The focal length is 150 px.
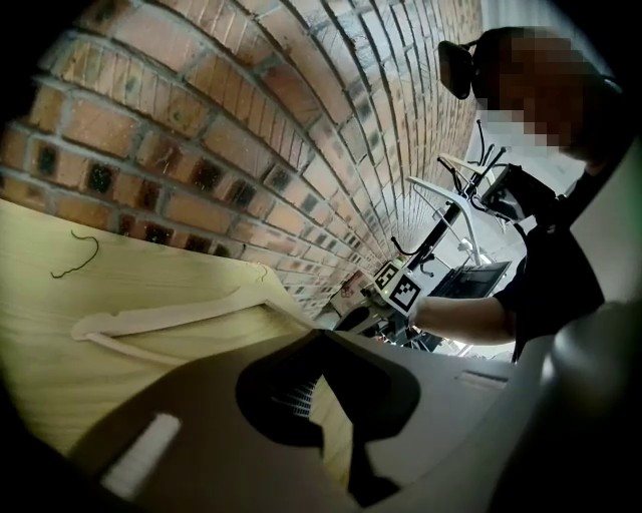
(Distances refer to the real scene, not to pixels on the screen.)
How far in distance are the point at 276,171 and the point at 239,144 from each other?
0.080m

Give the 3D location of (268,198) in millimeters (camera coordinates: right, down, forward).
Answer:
(-98, -110, 273)

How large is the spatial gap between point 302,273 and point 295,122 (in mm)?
451

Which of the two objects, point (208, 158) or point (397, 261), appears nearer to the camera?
point (208, 158)

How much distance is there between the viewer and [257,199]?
26.0cm

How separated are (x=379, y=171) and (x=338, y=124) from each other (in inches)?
9.42

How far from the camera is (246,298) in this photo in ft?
0.817

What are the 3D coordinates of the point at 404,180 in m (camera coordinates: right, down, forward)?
(0.374, -0.330, 0.574)

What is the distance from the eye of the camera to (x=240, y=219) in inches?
10.40

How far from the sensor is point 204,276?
22.0cm

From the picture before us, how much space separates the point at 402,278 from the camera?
9.13 inches

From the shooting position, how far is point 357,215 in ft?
1.718

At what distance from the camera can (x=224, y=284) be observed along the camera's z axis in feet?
0.789

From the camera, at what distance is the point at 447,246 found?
11.001 ft

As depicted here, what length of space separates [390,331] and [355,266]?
0.647 m

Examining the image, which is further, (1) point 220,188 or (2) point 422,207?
(2) point 422,207

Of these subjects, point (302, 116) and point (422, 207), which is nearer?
point (302, 116)

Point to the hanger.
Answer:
(170, 319)
